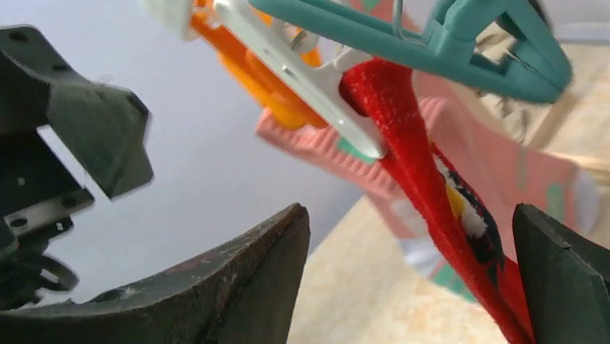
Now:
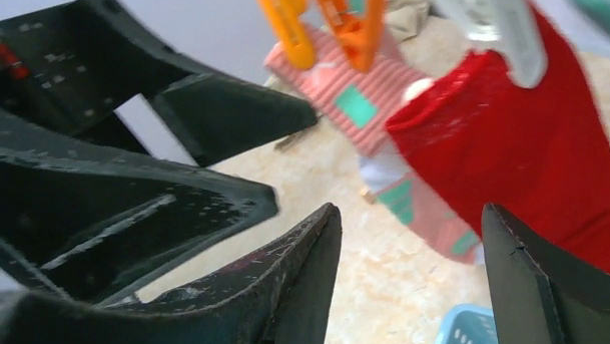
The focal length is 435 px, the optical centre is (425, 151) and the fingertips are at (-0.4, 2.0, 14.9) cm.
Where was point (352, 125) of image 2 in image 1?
[361, 164]
